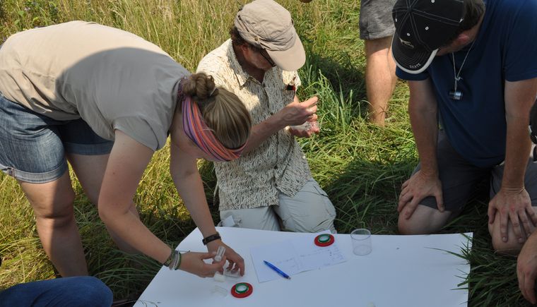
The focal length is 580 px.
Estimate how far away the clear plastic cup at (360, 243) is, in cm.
251.8
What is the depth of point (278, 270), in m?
2.424
